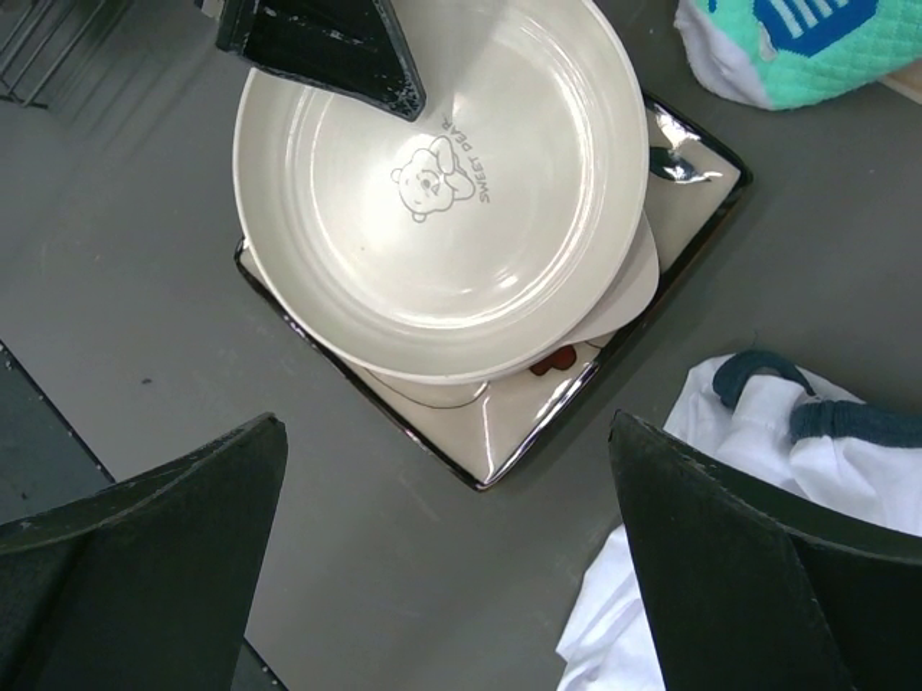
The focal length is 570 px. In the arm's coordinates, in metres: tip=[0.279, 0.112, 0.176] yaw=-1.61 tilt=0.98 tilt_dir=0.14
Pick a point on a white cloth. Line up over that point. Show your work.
White cloth: pixel (866, 481)
Going straight down, the gripper lands at: (523, 411)
Error right in the image ≈ 0.136 m
Error up in the image ≈ -0.024 m
Image right, in the arm's axes = (cos(yaw), sin(yaw)) = (cos(-1.61), sin(-1.61)) = (-0.039, -0.999)
Image up, in the arm's axes = (-sin(yaw), cos(yaw)) = (0.999, -0.039)
Move = error right × image right + error up × image up = 0.136 × (-0.039, -0.999) + (-0.024) × (0.999, -0.039) = (-0.029, -0.135) m
Goal = tip + move = (0.279, 0.112) + (-0.029, -0.135) = (0.250, -0.023) m
Distance to move = √((-0.029)² + (-0.135)²) = 0.138 m
Already lined up (within 0.02 m)? 0.138 ≥ 0.02, so no
